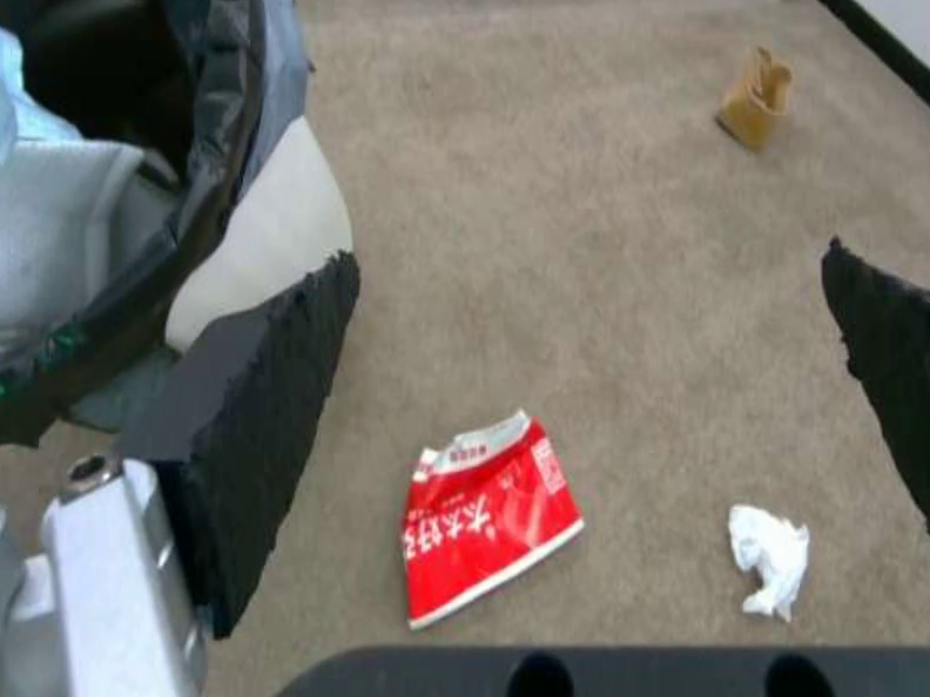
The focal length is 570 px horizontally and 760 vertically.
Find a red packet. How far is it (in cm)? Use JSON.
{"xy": [487, 518], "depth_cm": 49.6}
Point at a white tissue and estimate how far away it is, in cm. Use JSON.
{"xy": [769, 556], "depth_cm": 54.0}
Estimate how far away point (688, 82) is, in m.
1.057
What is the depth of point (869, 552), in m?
0.612
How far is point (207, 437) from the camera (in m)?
0.077
